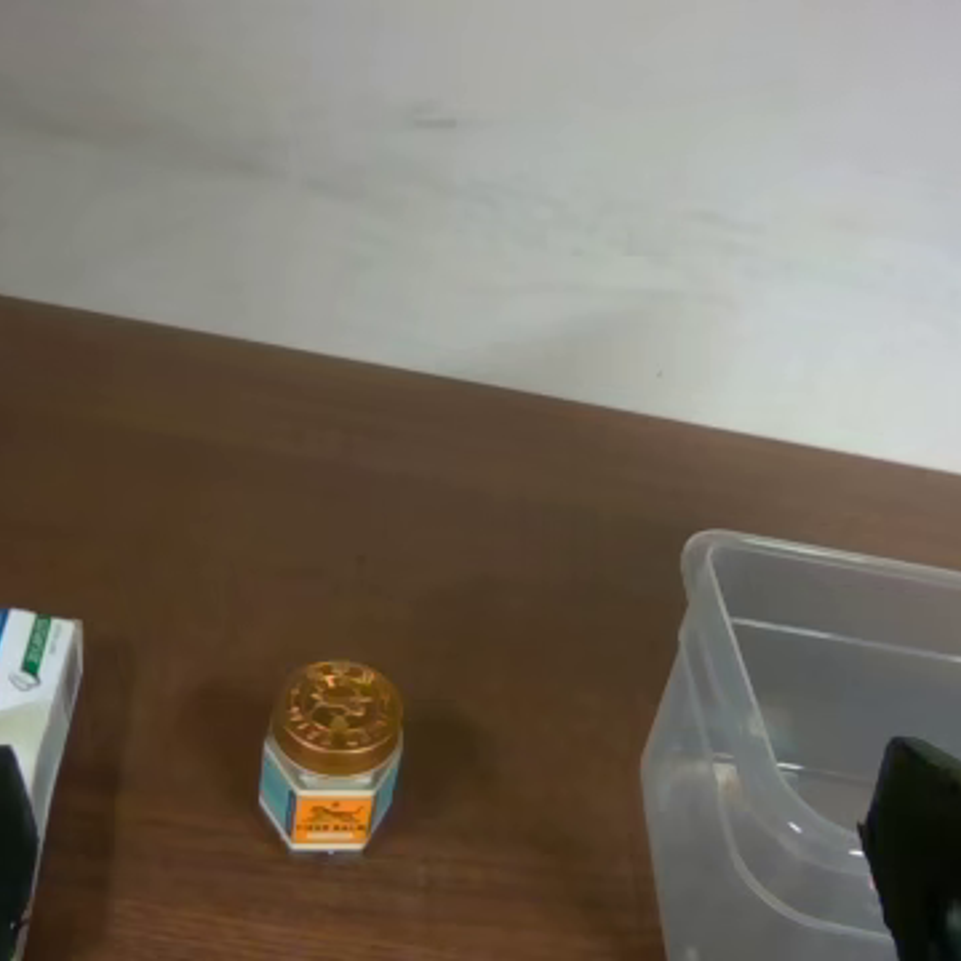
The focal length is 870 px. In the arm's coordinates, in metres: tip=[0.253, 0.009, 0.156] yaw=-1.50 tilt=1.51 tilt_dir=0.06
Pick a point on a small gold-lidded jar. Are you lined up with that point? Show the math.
Small gold-lidded jar: pixel (335, 732)
Spot straight below the gripper: below the picture
Error right in the picture ≈ -0.015 m
Error up in the picture ≈ 0.119 m
Picture right, in the arm's axes = (cos(yaw), sin(yaw)) = (cos(-1.50), sin(-1.50)) = (0.071, -0.997)
Picture up, in the arm's axes = (-sin(yaw), cos(yaw)) = (0.997, 0.071)
Move = error right × picture right + error up × picture up = -0.015 × (0.071, -0.997) + 0.119 × (0.997, 0.071) = (0.118, 0.023) m
New position = tip + move = (0.253, 0.009) + (0.118, 0.023) = (0.371, 0.032) m
Distance to move = √(0.118² + 0.023²) = 0.120 m
Lined up (within 0.02 m)? 0.120 ≥ 0.02, so no
